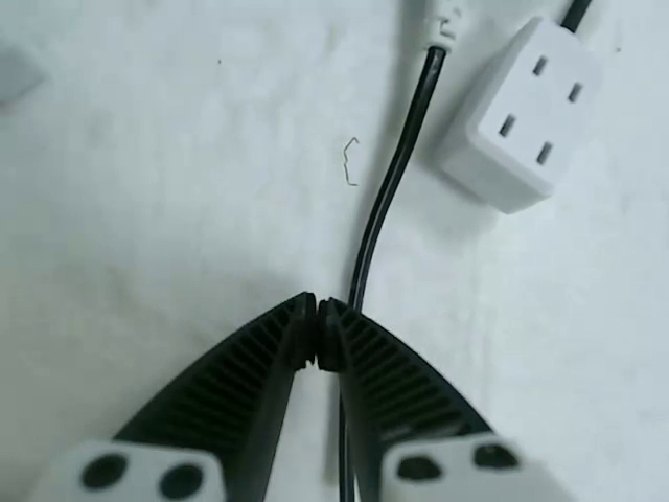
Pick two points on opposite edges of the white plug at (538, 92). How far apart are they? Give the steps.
True span: about 5.0 cm
Edges: (480, 196), (572, 33)
Apparent span = sqrt((572 - 480)^2 + (196 - 33)^2) = 187 px
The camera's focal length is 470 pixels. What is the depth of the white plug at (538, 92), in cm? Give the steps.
Distance = focal length * true span / apparent span = 470 * 5.0 / 187 = 12.6 cm
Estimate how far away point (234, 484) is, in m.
0.073
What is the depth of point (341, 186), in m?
0.136
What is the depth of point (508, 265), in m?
0.144
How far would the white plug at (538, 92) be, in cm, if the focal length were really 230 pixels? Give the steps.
Distance = focal length * true span / apparent span = 230 * 5.0 / 187 = 6.1 cm
